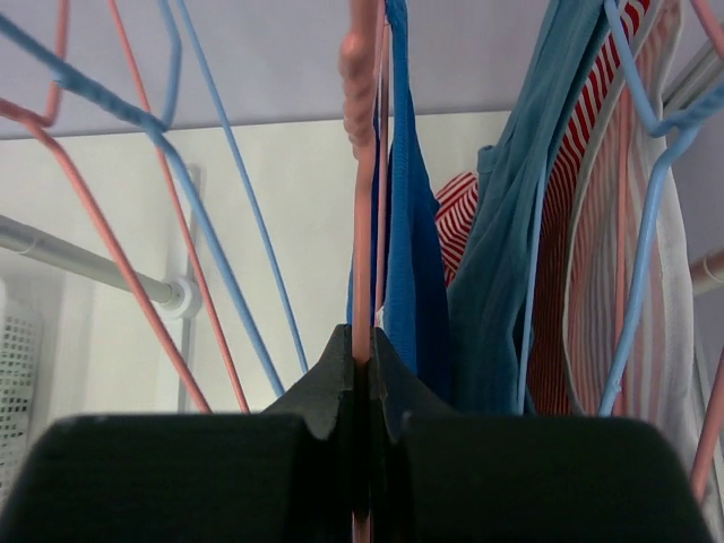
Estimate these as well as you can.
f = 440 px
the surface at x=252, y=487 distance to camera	0.030 metres.
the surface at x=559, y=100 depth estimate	0.223 metres.
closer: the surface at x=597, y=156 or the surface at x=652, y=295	The surface at x=652, y=295.
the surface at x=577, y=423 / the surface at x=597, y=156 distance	0.285 metres.
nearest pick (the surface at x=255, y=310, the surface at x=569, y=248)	The surface at x=569, y=248.
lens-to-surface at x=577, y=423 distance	0.033 metres.
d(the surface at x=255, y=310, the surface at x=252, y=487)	0.561 metres.
